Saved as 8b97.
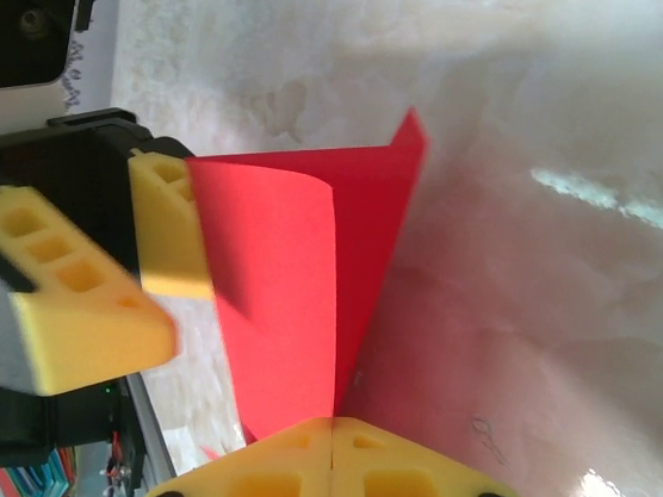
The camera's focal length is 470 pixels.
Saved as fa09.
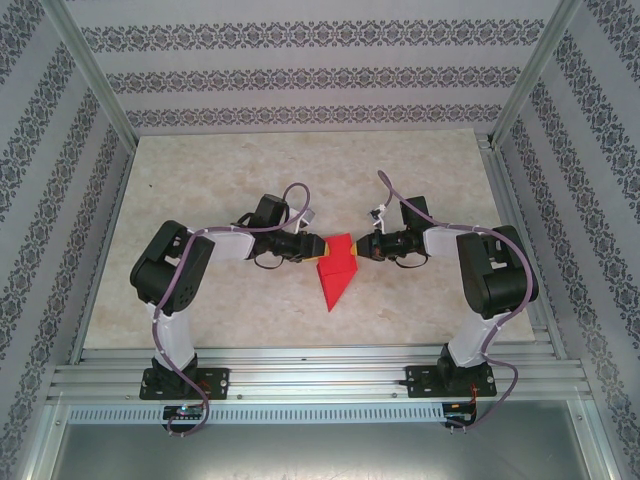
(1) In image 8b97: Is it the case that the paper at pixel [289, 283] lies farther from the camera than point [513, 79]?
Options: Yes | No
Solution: No
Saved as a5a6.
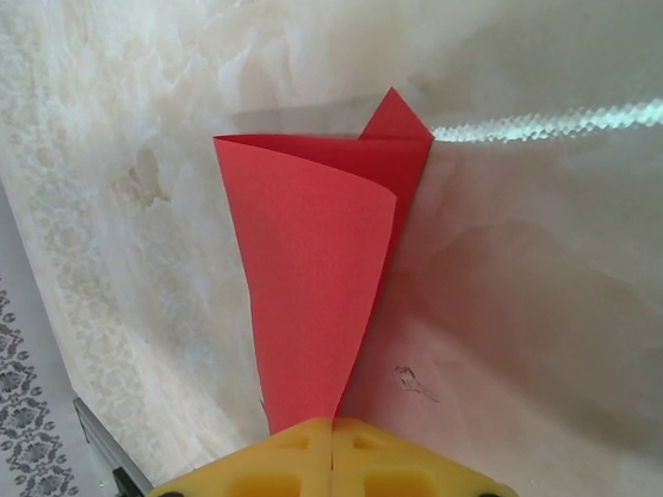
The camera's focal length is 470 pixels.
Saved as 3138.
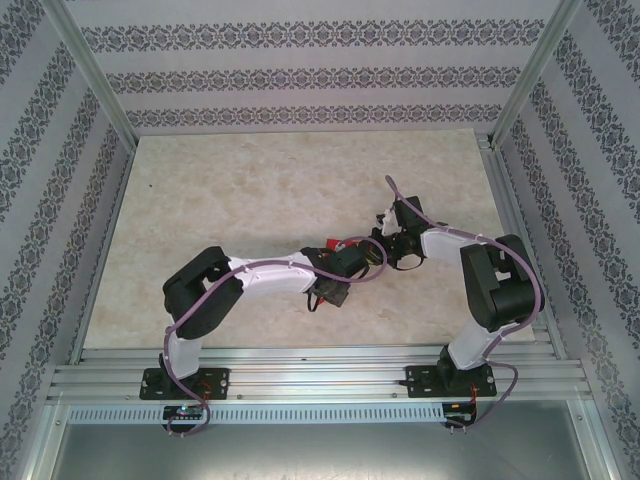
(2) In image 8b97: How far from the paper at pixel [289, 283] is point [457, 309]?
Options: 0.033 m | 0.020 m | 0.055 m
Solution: 0.055 m
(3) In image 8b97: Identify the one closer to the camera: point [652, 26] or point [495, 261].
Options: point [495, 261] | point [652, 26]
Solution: point [652, 26]
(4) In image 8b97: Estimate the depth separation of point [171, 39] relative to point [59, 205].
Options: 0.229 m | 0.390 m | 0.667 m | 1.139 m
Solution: 0.229 m
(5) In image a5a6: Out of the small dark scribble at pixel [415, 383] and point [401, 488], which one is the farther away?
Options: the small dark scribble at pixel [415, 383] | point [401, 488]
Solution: the small dark scribble at pixel [415, 383]
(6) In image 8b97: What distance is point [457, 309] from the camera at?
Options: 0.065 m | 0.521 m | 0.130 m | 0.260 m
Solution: 0.130 m
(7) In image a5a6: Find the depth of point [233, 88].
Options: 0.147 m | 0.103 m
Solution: 0.147 m
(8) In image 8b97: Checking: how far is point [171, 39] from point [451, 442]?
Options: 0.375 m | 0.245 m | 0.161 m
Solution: 0.375 m
